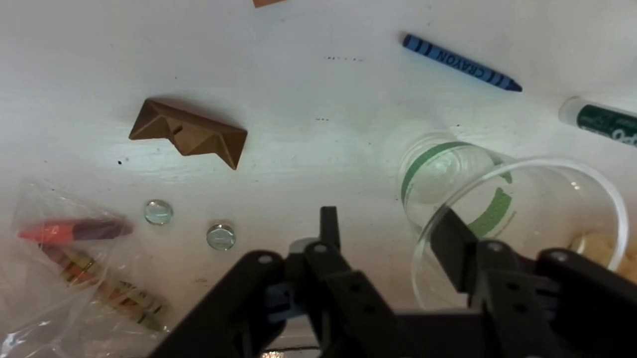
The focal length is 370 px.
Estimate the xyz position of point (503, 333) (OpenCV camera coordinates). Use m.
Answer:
(0.039, 0.033, 0.078)

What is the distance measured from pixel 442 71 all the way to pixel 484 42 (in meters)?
0.03

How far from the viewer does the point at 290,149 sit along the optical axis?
240 millimetres

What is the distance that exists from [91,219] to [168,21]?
0.470 feet

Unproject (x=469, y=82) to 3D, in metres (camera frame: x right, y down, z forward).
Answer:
(0.094, -0.063, 0.232)

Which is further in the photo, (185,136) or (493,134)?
(493,134)

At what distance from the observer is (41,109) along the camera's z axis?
8.65 inches

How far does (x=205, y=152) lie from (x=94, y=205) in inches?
3.56

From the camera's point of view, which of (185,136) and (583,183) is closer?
(185,136)

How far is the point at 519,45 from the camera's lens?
226 millimetres

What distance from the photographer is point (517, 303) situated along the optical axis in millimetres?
90

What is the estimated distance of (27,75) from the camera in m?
0.21

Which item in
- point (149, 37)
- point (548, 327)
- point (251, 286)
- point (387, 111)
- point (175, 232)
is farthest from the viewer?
point (175, 232)

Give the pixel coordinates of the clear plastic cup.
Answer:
[495,211]

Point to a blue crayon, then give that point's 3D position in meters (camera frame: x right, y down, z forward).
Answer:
[460, 62], at (0.084, -0.072, 0.221)

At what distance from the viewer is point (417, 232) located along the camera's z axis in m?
0.28

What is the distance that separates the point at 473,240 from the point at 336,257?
0.05m

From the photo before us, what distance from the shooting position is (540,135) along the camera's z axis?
25.1cm

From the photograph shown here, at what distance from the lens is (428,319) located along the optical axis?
9.4 centimetres
